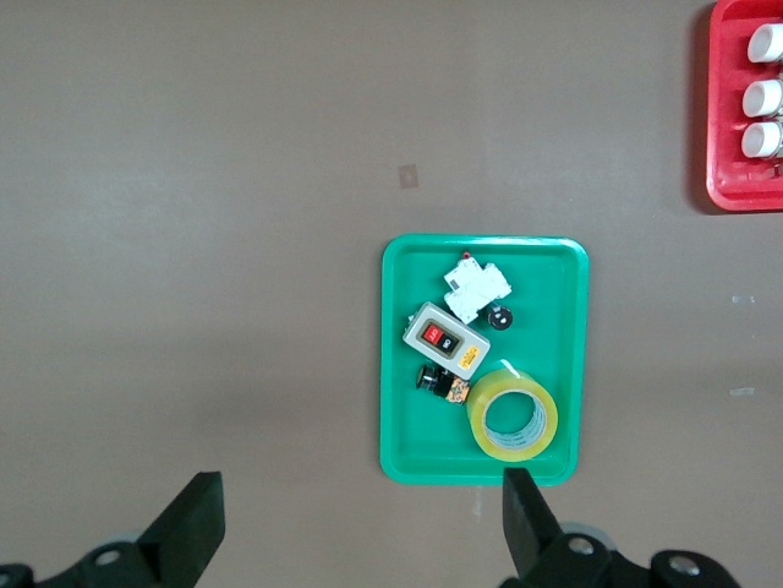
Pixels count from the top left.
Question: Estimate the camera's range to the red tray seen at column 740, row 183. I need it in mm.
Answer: About 608 millimetres.

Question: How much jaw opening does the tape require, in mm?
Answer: About 110 millimetres.

